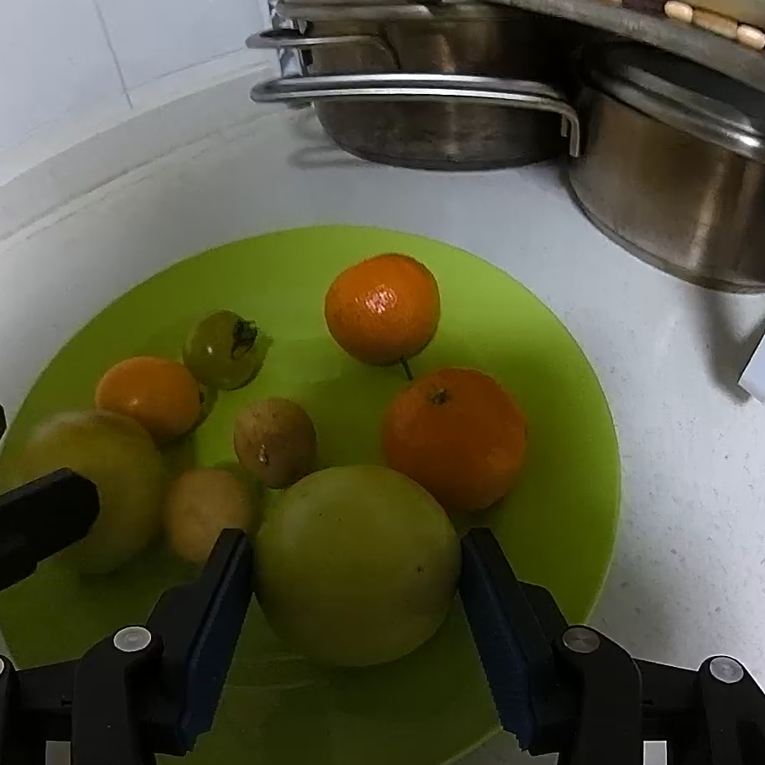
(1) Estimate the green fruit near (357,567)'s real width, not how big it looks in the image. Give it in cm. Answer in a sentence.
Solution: To fit around the green fruit near (357,567), the fingers should spread 4.5 centimeters.
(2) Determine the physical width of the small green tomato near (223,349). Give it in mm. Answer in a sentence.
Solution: The small green tomato near (223,349) is approximately 29 millimeters in width.
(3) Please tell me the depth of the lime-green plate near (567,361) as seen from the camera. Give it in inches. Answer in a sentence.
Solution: The camera is separated from the lime-green plate near (567,361) by 6.4 inches.
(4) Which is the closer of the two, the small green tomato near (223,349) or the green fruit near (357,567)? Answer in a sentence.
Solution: Looking at the small green tomato near (223,349) and the green fruit near (357,567), what sits nearer the lens is the green fruit.
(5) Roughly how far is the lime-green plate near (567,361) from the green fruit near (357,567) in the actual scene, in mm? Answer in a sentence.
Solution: The straight-line distance between the lime-green plate near (567,361) and the green fruit near (357,567) is 104 millimeters.
